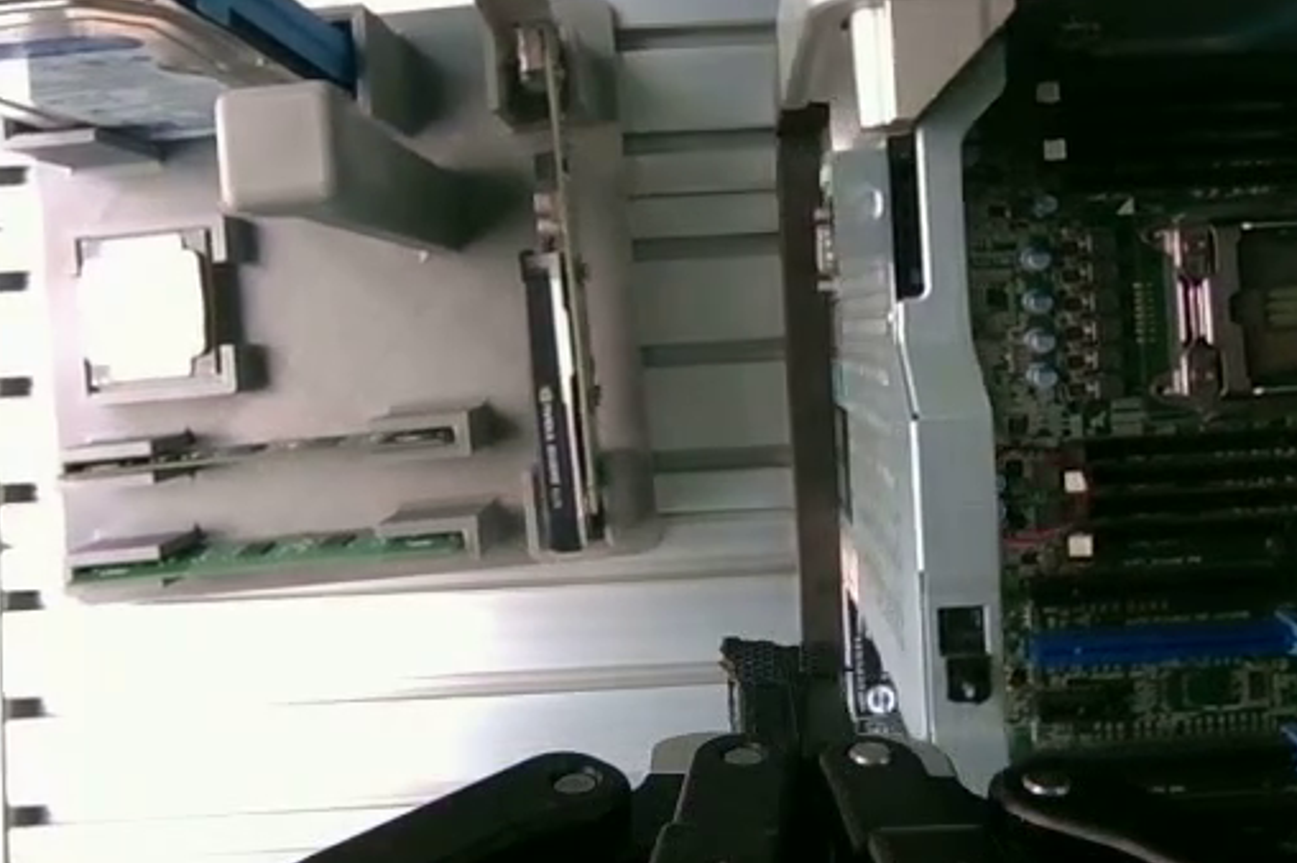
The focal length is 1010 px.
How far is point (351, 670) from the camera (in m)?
0.37
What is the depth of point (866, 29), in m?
0.22
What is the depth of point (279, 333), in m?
0.37
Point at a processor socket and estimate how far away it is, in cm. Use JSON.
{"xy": [1290, 302], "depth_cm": 35.9}
